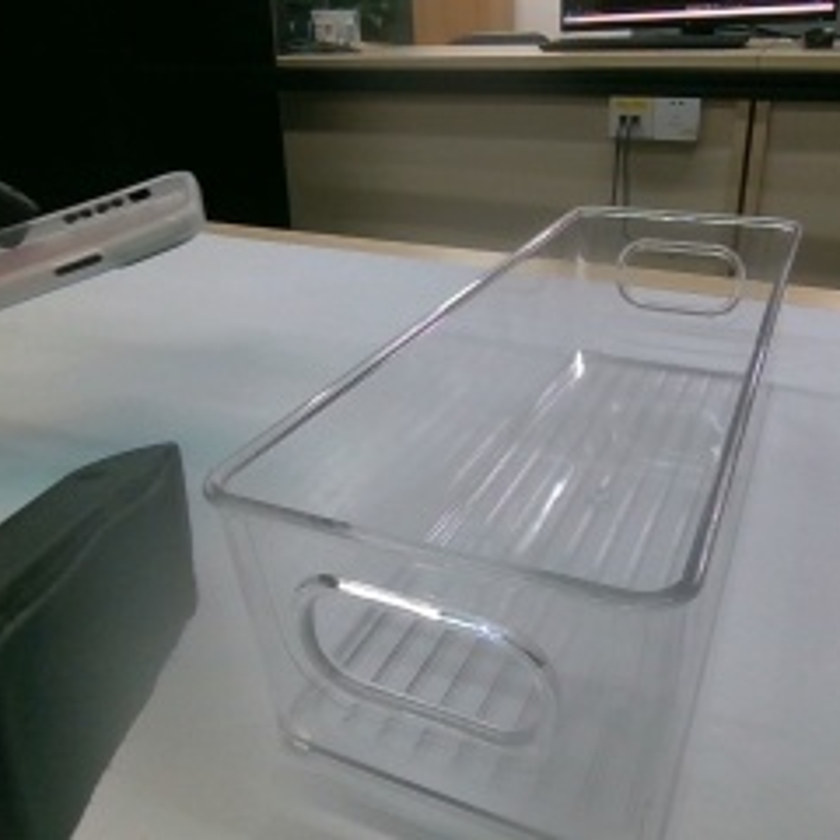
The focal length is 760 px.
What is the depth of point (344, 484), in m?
0.203
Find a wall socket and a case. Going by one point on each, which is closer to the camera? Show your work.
Wall socket: pixel (663, 117), depth ~ 140.0 cm
Case: pixel (477, 509), depth ~ 26.9 cm
Comparison: 26.9 < 140.0
Closer: case
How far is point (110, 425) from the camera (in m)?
0.331
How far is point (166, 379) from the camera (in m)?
0.369
